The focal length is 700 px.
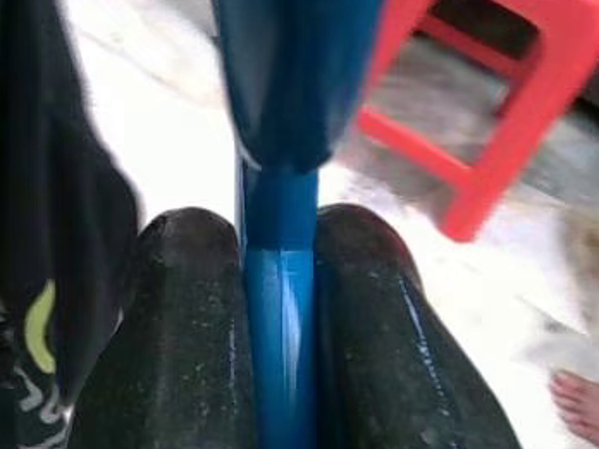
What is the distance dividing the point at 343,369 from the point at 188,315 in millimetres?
16

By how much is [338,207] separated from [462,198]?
1.096 metres

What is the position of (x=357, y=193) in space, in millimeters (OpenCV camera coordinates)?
(94, -53, 1196)

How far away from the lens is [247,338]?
0.070 m

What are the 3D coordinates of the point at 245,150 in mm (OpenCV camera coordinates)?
(-6, -8, 77)

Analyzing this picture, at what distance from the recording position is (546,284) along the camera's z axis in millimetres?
1222

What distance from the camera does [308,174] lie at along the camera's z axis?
0.258 ft

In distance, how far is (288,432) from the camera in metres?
0.069

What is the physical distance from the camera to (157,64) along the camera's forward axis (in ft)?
3.943

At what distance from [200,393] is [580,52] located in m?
0.987

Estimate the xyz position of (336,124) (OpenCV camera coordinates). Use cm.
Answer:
(0.4, -1.0, 7.2)

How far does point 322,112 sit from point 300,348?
24 mm

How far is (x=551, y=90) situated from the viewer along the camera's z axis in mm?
984

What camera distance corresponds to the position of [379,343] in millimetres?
69

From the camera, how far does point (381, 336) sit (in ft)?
0.227

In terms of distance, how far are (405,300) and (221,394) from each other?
22 millimetres

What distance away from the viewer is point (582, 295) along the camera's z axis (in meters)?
1.238

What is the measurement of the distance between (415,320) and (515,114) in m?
1.009
